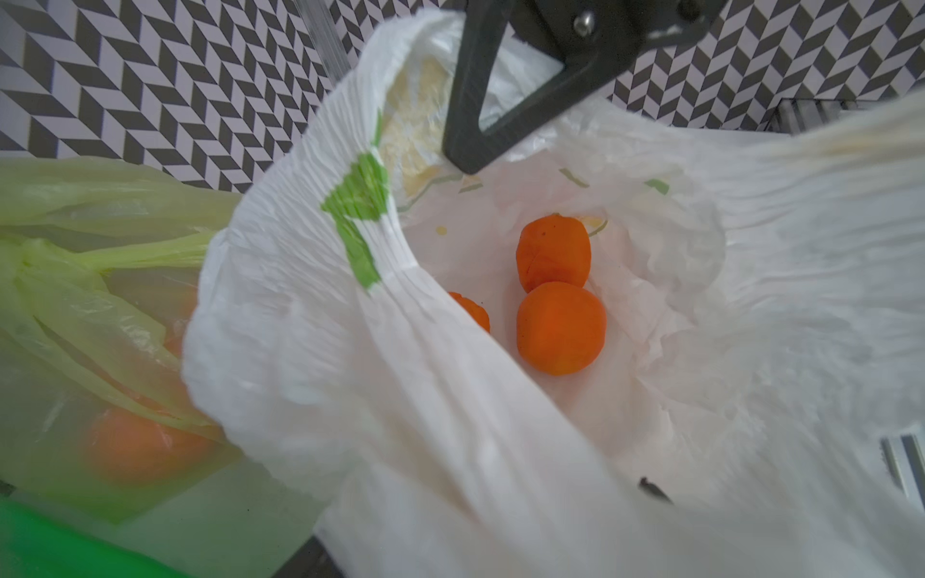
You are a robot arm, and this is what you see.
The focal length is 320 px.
Prompt: Tell me which way, left or right, the TCP should go for the yellow-green bag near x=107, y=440.
A. left B. right
Response: A

